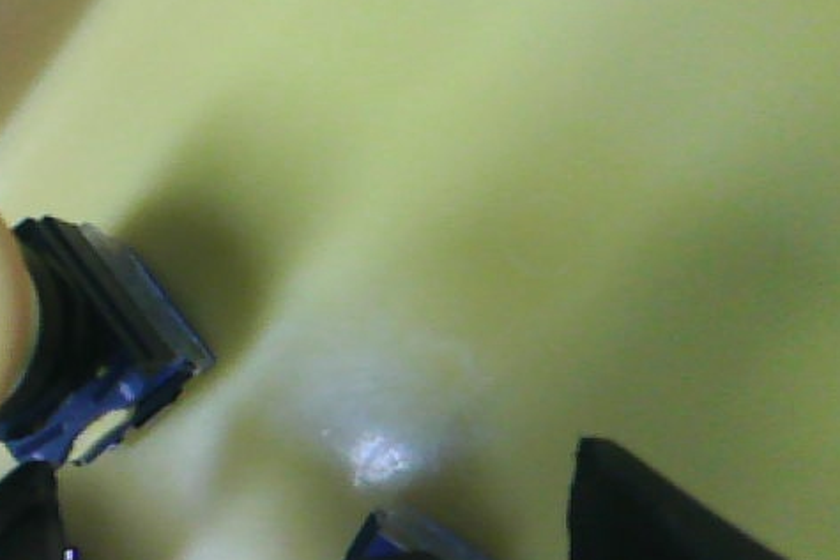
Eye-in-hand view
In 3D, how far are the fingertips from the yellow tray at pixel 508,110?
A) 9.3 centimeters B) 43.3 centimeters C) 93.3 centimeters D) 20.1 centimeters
A
